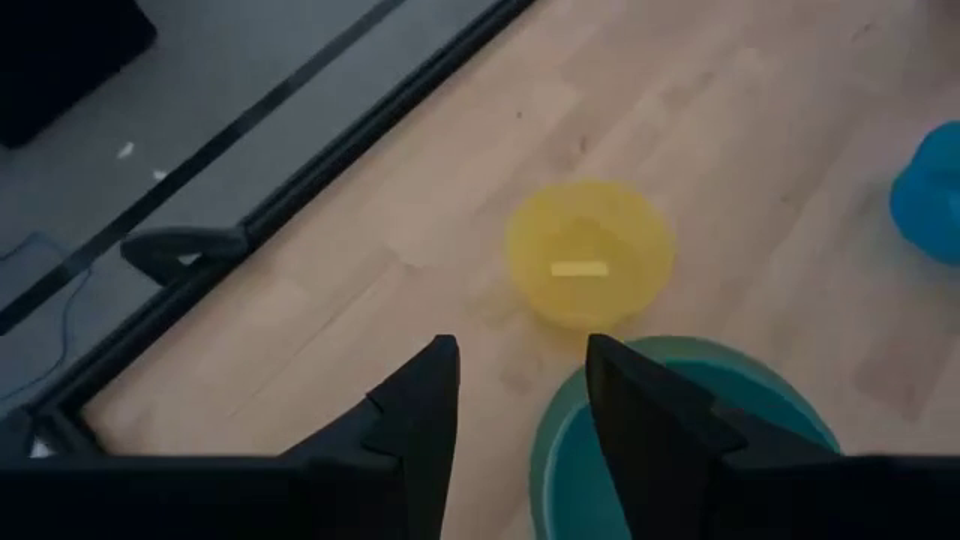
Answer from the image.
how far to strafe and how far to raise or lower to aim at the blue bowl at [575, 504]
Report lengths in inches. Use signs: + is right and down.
(+1.7, +6.7)
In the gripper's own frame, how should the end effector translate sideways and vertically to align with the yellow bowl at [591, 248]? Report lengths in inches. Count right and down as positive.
(+3.1, +2.4)
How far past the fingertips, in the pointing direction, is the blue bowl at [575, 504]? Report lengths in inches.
5.0
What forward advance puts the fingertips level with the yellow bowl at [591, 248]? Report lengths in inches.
11.3
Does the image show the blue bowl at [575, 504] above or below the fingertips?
below
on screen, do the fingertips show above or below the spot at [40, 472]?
above
